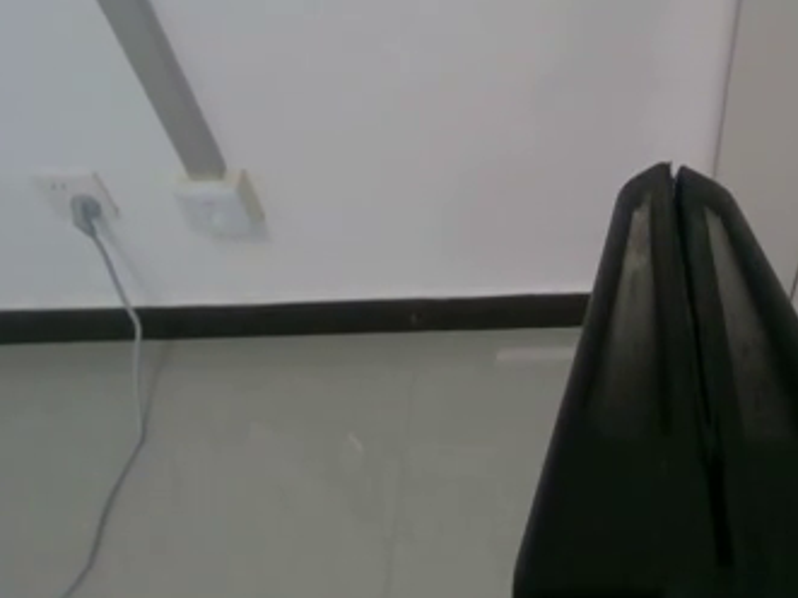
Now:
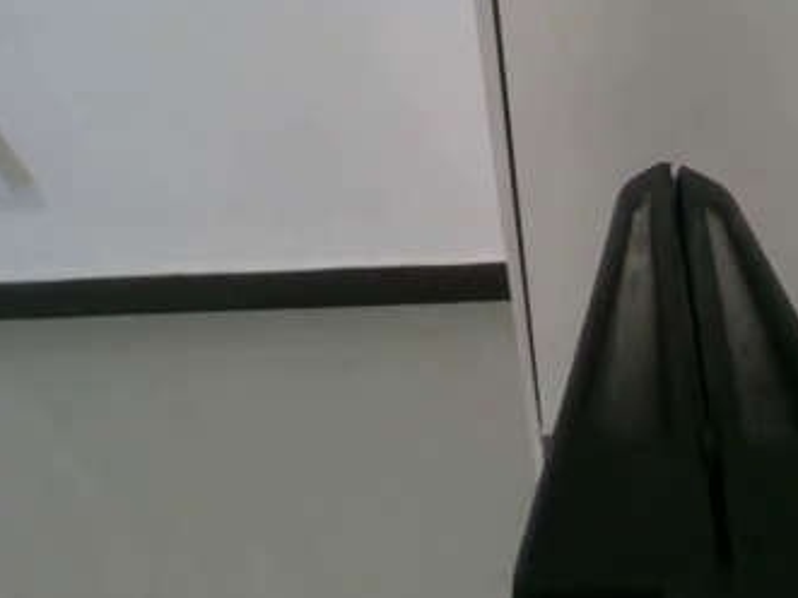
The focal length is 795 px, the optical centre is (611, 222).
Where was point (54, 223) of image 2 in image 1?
[280, 254]
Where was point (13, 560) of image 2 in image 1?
[259, 558]
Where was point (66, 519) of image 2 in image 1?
[300, 522]
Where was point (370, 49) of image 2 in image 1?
[600, 109]
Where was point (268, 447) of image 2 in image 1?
[471, 458]
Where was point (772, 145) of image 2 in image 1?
out of view
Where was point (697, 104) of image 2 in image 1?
out of view
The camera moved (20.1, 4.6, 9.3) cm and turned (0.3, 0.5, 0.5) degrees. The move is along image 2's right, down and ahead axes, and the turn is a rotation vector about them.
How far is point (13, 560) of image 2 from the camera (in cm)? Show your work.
Same point in image 1: (259, 558)
Lens distortion: too large to triangulate
Depth by eye ~ 78.9 cm
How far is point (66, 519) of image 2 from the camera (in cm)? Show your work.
Same point in image 1: (300, 522)
Lens distortion: too large to triangulate
Depth by eye ~ 81.5 cm
